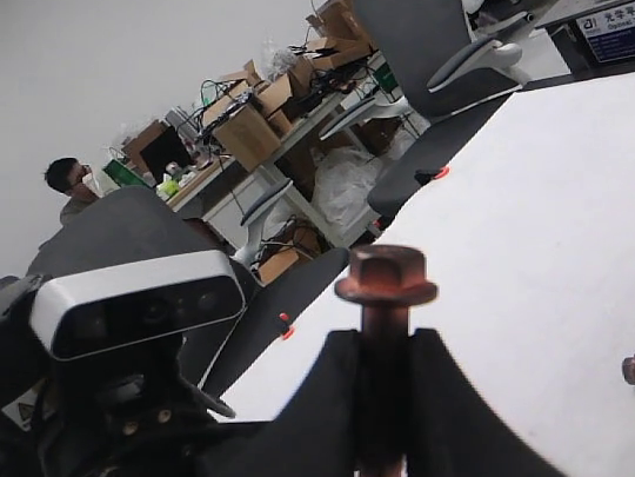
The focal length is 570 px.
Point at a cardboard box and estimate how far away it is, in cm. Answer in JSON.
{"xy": [247, 134], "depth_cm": 238.3}
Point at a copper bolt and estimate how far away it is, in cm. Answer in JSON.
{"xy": [385, 282], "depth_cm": 10.1}
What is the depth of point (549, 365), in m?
0.385
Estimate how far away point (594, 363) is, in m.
0.363
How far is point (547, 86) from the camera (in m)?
0.767
